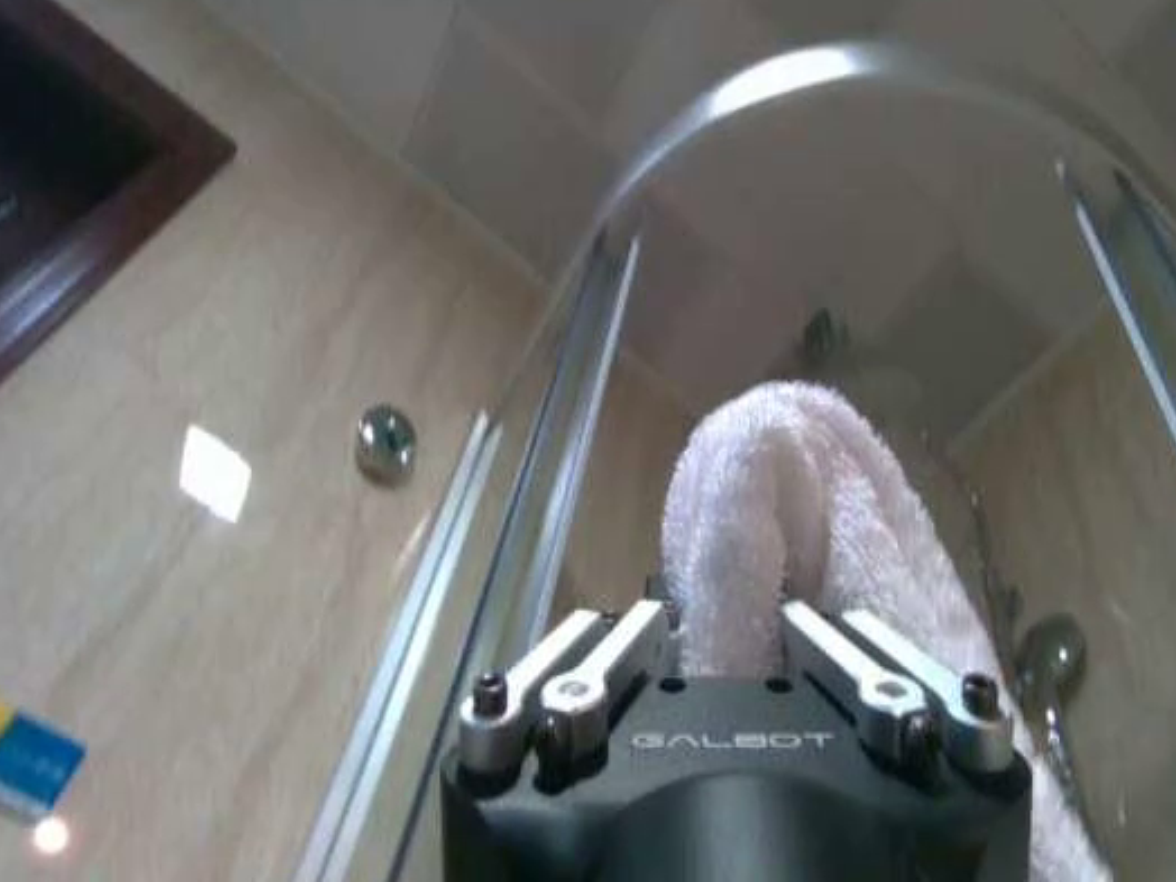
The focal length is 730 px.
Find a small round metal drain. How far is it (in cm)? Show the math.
Position in the image: (382, 432)
Edge pixels: (355, 440), (415, 449)
Apparent span = √((415 − 355)² + (449 − 440)²) = 61 px
Physical span ≈ 9.0 cm
Distance from the camera = focal length × physical span ÷ apparent span = 730 × 9.0 ÷ 61 = 107.7 cm
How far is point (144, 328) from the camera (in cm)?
102.0
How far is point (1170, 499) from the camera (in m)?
1.10
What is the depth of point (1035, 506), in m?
1.34
